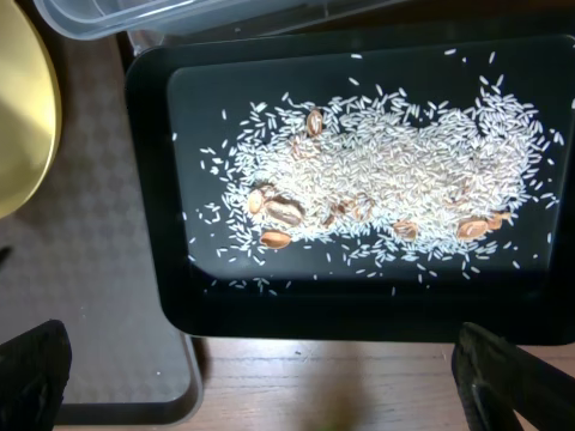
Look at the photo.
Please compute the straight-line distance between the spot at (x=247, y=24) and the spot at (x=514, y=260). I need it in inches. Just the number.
9.0

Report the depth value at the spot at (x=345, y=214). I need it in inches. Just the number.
10.5

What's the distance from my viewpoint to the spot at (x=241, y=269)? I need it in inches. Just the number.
11.3

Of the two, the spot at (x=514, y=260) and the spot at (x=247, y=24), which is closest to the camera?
spot at (x=247, y=24)

